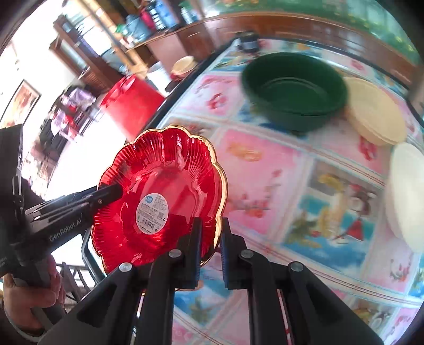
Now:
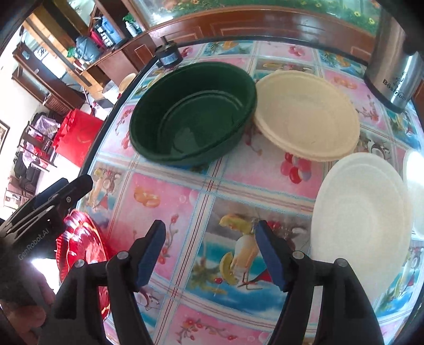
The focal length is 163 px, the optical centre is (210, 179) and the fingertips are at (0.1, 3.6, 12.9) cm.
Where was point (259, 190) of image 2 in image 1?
[346, 159]
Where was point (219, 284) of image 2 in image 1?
[315, 237]
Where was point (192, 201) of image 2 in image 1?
[294, 159]
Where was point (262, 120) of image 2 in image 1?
[355, 108]
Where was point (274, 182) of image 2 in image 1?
[355, 156]
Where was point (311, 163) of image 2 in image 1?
[376, 148]
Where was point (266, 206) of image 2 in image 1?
[352, 172]
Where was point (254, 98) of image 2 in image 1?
[346, 91]
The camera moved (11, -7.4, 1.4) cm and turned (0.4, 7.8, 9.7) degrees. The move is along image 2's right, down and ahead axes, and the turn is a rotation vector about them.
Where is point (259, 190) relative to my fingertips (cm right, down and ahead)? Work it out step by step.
In image 1: (346, 159)
Lens distortion: too large to triangulate
Depth: about 19.4 cm
Right of the camera: about 6.0 cm
Down from the camera: about 1.3 cm
From the fingertips = (right, down, depth) - fingertips = (6.0, 1.3, 19.4) - (0.1, 3.6, 12.9) = (5.9, -2.3, 6.5) cm
Would closing now pinch that exact spot? no
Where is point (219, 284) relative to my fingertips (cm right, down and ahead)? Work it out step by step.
In image 1: (315, 237)
Lens distortion: too large to triangulate
Depth: about 16.9 cm
Right of the camera: about 1.0 cm
Down from the camera: about 12.7 cm
From the fingertips = (right, down, depth) - fingertips = (1.0, 12.7, 16.9) - (0.1, 3.6, 12.9) = (0.9, 9.1, 4.0) cm
Would closing now pinch that exact spot? no
